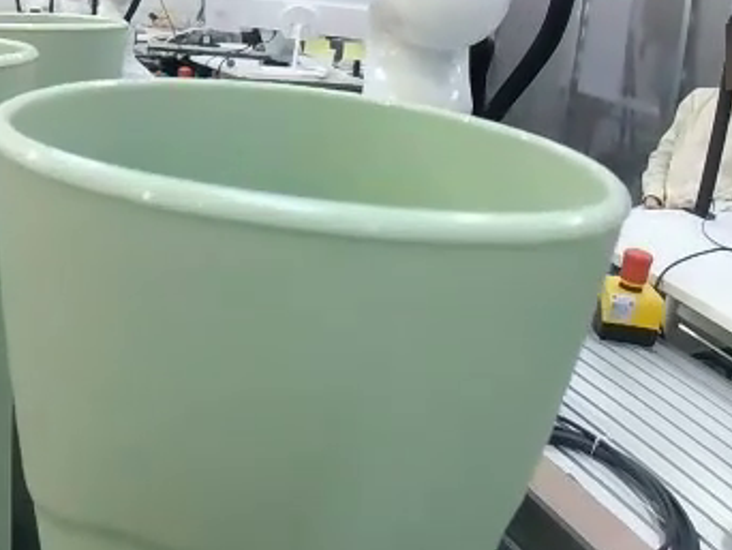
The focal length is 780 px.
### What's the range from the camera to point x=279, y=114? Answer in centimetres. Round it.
About 13 cm.

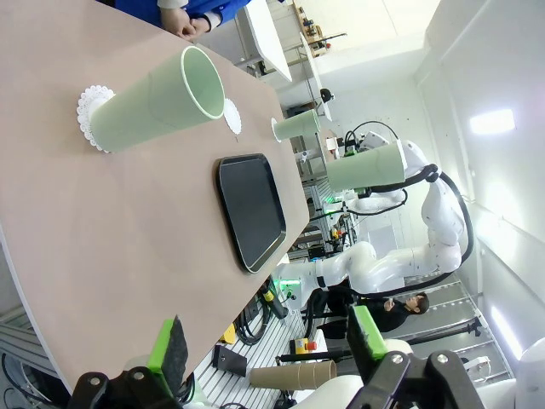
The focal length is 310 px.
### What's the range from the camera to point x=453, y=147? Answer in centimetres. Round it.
About 402 cm.

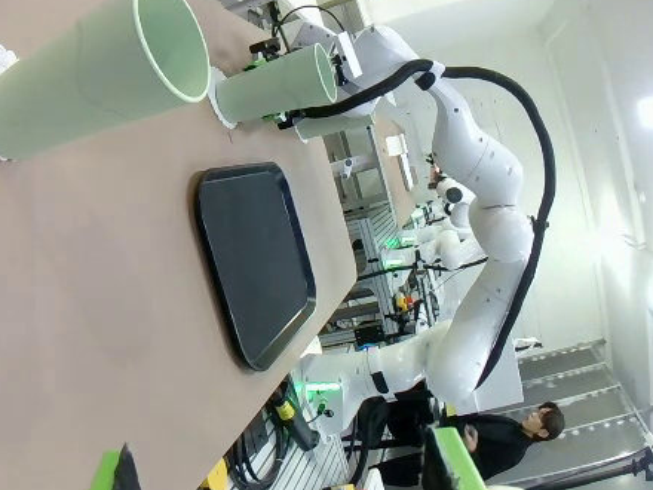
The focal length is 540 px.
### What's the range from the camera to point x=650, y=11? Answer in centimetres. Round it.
About 282 cm.

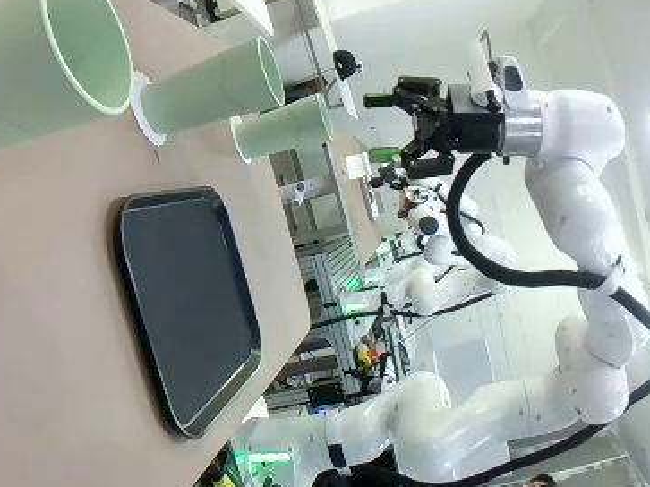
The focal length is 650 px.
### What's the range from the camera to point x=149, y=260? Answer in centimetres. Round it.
About 66 cm.

